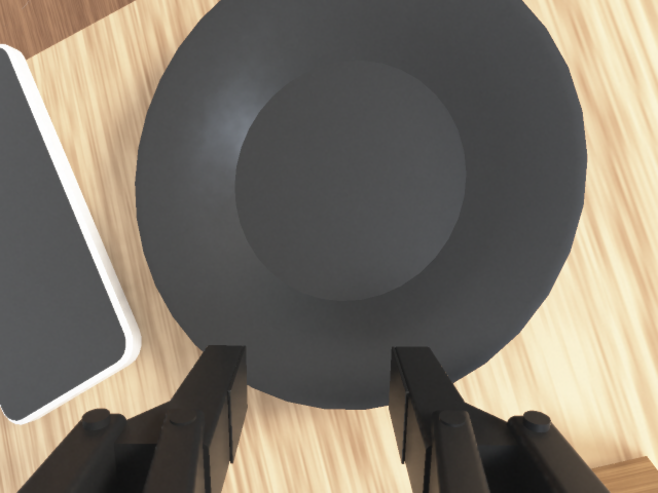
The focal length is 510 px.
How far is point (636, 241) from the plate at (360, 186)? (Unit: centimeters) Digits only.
8.6

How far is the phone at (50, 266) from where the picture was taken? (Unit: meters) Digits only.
0.213

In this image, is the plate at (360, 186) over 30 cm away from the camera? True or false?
false

